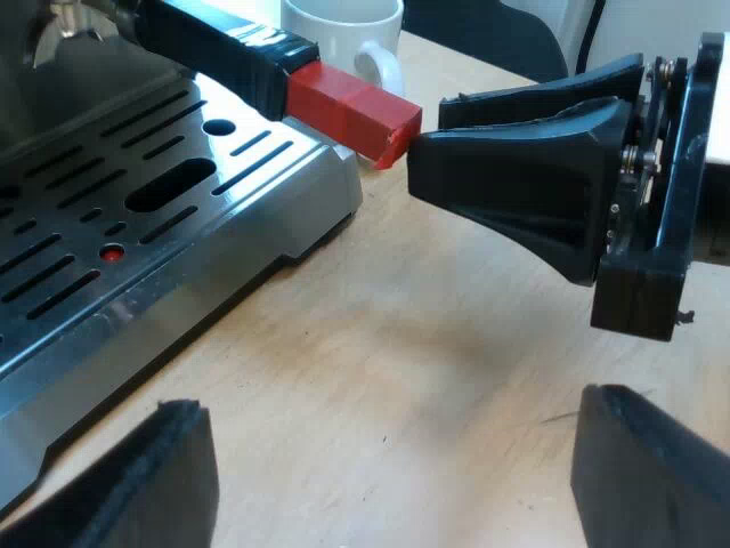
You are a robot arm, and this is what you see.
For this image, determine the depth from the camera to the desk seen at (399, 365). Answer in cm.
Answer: It's about 36.5 cm away.
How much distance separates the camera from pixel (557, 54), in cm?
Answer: Looks like 102.7 cm.
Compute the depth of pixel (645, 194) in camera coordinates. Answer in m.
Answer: 0.193 m or so.
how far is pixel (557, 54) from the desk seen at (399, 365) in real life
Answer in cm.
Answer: Approximately 81.0 cm.
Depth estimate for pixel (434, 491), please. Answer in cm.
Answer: Around 31.5 cm.
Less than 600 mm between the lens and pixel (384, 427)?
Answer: Yes.
